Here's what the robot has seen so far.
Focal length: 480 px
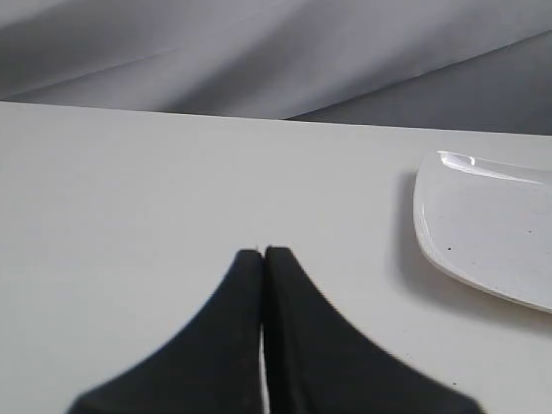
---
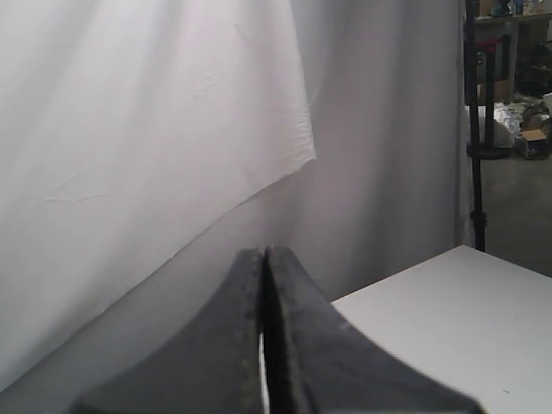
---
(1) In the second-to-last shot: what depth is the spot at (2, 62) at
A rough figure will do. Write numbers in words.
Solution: eighty centimetres
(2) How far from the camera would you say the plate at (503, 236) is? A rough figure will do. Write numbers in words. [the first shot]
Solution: forty-five centimetres
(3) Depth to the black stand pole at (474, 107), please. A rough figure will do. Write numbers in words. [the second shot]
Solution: one hundred three centimetres
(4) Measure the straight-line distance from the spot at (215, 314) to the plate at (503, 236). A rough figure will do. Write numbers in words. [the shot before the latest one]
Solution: forty-three centimetres
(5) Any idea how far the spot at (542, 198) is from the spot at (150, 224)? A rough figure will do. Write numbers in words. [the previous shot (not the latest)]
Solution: thirty-nine centimetres
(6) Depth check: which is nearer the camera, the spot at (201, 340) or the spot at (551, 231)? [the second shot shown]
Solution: the spot at (201, 340)
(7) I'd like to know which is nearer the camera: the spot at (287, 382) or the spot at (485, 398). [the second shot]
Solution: the spot at (287, 382)
